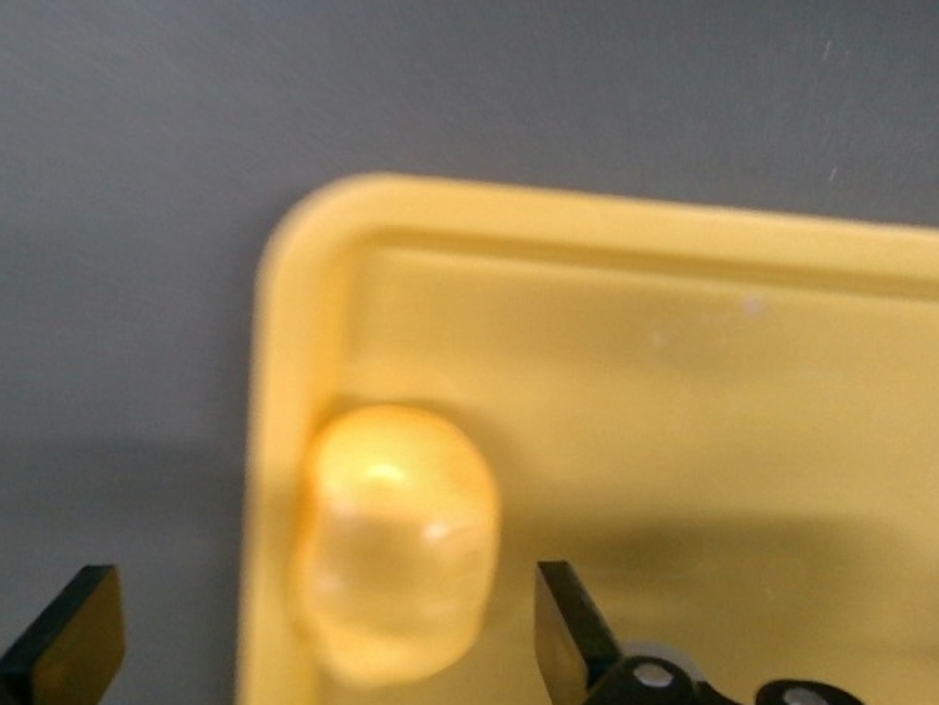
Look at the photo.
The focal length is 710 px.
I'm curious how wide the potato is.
6.3 cm.
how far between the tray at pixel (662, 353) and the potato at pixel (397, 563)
10.7 cm.
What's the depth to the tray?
22.7 cm.
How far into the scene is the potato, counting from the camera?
20.5 cm.
